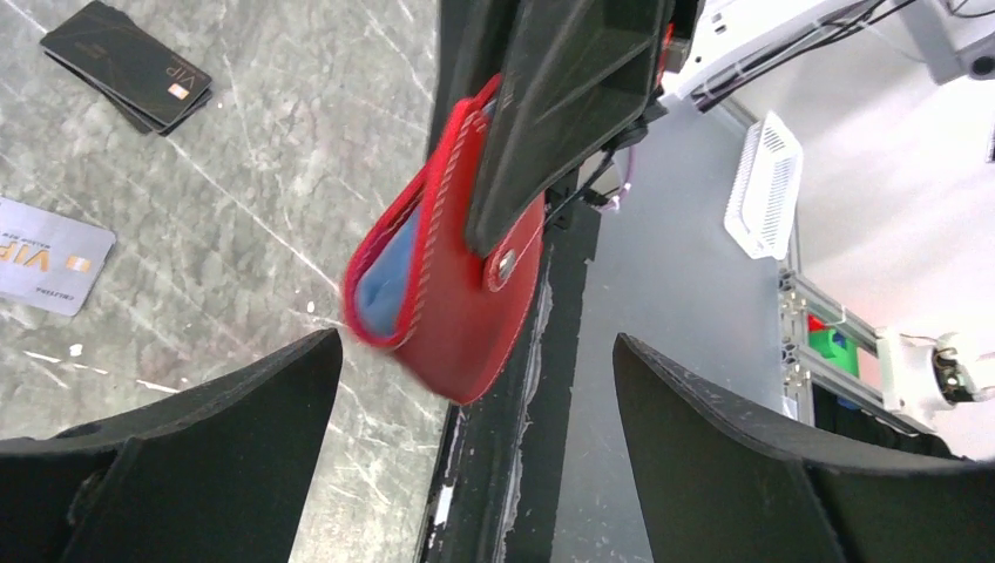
> How far the fingers are from the blue pocket @ [381, 287]? Use metres. Tell me briefly.
0.046 metres, roughly.
> Figure out the distance from the fingertips to the red leather folding card holder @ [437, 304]. Use metres. Tell me briefly.
About 0.027 metres from the red leather folding card holder.
